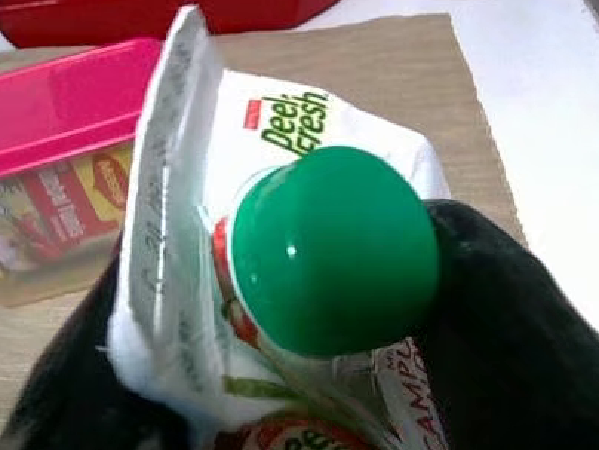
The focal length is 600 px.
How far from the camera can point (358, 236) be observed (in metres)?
0.070

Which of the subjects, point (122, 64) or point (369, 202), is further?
point (122, 64)

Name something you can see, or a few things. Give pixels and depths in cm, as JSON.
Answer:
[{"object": "soft green-capped pouch", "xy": [300, 317], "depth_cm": 7.0}]

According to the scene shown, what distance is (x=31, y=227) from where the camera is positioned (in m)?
0.186

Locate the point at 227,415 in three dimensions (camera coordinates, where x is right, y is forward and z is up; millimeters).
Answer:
(-8, 71, -22)

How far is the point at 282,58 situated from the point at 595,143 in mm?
173

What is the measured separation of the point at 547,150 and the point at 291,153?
184 mm

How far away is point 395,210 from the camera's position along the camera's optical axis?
7.3 centimetres

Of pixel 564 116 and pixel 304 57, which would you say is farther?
pixel 304 57

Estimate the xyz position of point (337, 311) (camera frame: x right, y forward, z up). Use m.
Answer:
(0.004, 0.070, -0.010)

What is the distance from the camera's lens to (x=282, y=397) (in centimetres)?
7.9

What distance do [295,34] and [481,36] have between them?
0.356 ft

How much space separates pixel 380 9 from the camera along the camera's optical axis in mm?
376

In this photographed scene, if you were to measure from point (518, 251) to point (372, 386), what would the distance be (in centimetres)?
3.0

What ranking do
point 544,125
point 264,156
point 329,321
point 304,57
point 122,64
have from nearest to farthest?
1. point 329,321
2. point 264,156
3. point 122,64
4. point 544,125
5. point 304,57

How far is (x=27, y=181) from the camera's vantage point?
0.174m

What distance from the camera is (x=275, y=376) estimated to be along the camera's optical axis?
0.253 ft

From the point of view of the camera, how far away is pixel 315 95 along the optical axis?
10.4cm
